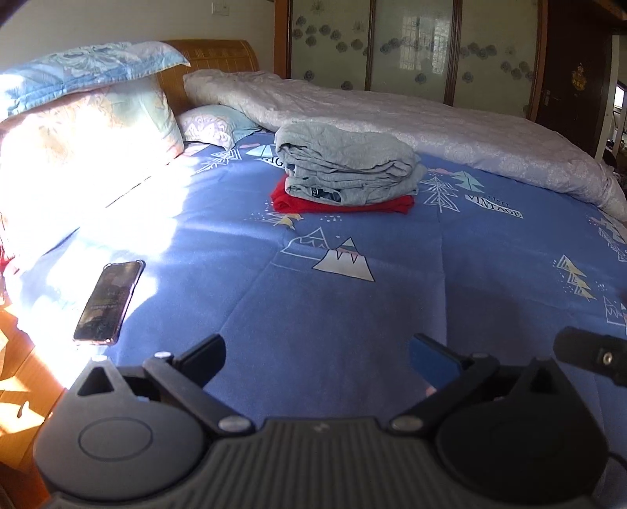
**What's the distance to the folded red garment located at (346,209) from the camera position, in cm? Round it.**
Looks like 53 cm.

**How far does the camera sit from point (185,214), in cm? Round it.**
53 cm.

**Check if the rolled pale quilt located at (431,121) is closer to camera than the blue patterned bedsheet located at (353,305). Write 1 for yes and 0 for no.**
0

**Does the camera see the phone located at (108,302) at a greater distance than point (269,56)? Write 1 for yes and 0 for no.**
0

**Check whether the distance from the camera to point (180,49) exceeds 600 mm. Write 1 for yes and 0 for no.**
1

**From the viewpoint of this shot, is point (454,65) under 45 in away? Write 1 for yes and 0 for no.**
0

